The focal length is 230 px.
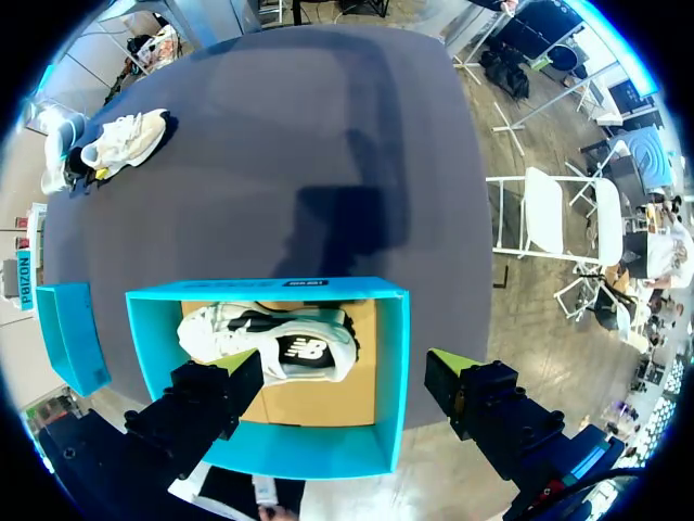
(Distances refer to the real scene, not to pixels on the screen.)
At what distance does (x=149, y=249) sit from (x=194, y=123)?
0.28m

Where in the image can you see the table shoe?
[119, 141]

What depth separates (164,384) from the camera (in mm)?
250

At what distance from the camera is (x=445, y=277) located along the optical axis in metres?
0.38

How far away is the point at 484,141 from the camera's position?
1.17 metres

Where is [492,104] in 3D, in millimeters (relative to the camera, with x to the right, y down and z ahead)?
(1147, -1254, 1170)

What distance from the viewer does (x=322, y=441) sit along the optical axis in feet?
1.06

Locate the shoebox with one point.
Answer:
(69, 335)

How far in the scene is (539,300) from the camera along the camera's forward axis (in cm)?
125.9

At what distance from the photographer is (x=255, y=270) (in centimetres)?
35.5

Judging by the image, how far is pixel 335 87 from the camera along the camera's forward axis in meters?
0.35

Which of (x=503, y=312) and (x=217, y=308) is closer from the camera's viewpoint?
(x=217, y=308)

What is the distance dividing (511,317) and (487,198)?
1.29 m

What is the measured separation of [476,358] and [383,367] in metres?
0.23

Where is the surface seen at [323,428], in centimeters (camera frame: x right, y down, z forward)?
(-4.2, 31.4, 36.3)

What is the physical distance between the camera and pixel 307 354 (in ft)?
1.01

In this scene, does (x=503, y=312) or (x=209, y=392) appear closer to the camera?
(x=209, y=392)

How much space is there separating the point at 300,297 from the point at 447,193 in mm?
316

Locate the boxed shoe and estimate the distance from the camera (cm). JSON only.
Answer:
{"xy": [271, 343], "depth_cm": 25.0}

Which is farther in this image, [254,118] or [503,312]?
[503,312]
